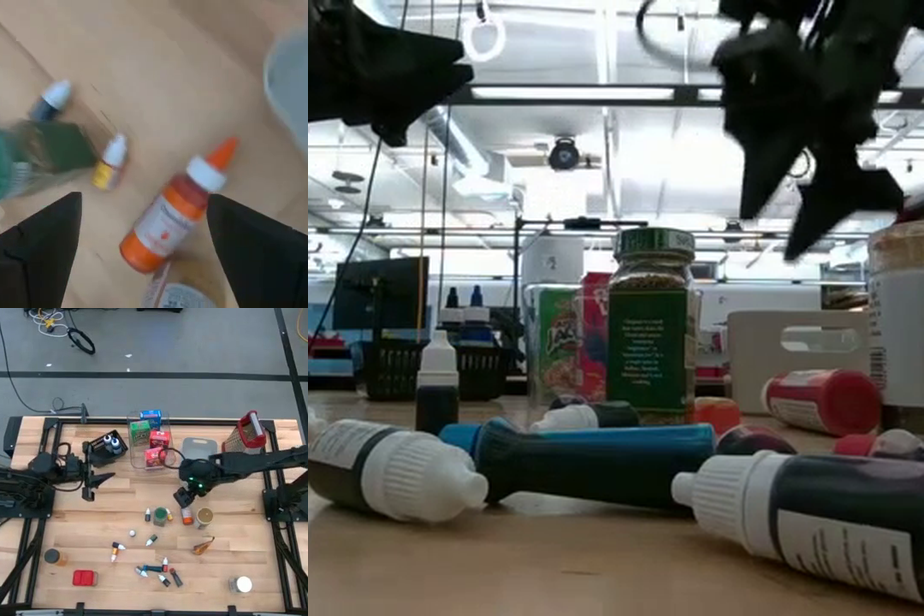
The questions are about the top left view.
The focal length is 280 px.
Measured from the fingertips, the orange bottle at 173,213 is 3.7 inches away.
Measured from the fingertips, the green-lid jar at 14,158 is 3.3 inches away.
